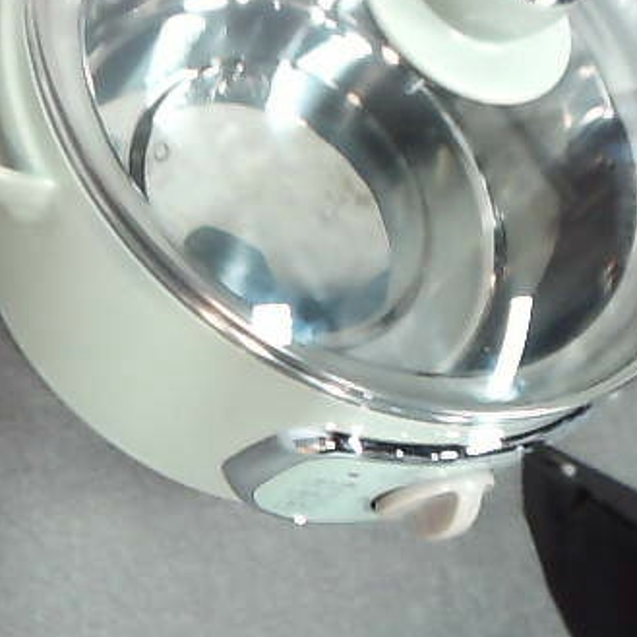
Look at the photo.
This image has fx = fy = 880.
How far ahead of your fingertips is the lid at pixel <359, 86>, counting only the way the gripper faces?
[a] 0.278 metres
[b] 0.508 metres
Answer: [a] 0.278 metres
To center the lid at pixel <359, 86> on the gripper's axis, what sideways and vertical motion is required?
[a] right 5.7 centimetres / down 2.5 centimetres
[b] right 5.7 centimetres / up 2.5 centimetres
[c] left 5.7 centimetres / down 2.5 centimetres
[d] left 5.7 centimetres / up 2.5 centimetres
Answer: [b] right 5.7 centimetres / up 2.5 centimetres
